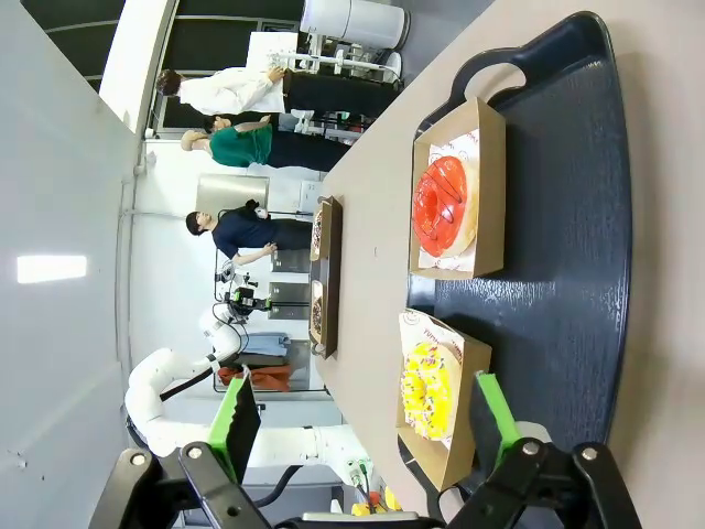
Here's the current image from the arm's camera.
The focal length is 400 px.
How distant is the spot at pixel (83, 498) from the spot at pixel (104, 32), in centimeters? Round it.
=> About 490 centimeters.
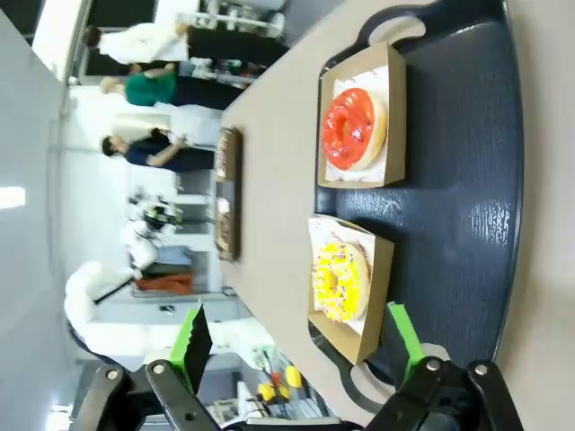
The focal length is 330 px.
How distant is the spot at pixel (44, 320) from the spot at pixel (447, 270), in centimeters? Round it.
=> About 394 centimeters.
